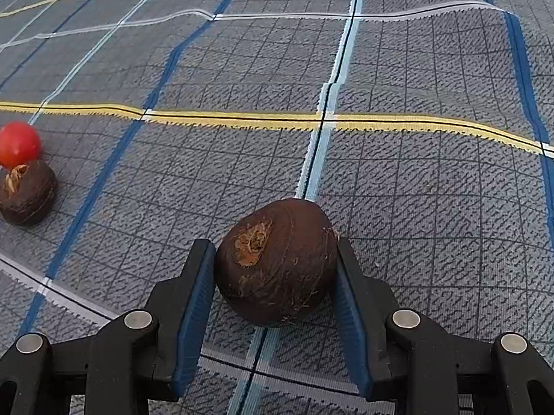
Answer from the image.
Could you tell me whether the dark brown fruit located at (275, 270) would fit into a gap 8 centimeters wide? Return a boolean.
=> true
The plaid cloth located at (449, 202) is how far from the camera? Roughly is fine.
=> Looks like 13 centimeters.
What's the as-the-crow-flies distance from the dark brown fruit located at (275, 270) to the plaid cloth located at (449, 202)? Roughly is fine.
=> About 8 centimeters apart.
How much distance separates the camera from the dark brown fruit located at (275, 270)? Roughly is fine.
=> Maybe 10 centimeters.
